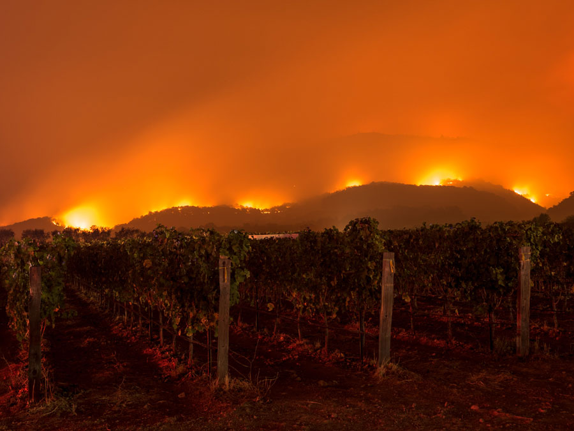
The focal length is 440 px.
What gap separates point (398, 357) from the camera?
36.0ft

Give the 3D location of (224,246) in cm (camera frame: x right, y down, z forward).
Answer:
(-133, 66, 943)

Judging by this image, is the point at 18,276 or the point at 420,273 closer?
the point at 18,276

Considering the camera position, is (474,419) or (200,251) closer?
(474,419)

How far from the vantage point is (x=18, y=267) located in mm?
9739

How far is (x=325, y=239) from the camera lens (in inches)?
446

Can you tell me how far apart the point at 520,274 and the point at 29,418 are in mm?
9887

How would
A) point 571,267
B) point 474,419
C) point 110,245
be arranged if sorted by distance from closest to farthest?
point 474,419 < point 571,267 < point 110,245

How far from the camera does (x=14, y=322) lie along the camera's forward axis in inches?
397

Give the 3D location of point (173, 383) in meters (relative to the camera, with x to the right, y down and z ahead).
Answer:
(-2.46, 3.66, 9.65)

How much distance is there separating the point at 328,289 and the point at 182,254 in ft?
12.4

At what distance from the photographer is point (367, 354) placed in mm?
11767

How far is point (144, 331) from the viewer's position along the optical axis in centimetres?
1668

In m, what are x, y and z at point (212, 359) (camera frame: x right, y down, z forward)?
(-1.67, 3.24, 9.93)

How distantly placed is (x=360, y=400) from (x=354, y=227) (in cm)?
424

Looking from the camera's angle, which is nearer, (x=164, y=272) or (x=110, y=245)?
(x=164, y=272)

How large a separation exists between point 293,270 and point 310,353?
12.4 ft

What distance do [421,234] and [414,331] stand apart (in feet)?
12.5

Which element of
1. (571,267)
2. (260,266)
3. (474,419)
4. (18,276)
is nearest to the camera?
(474,419)

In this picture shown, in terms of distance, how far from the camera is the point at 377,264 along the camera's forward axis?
10246 millimetres

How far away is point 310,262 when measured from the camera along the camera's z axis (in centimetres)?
1222

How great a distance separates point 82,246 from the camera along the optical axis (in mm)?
41377

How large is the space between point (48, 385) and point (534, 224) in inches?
467
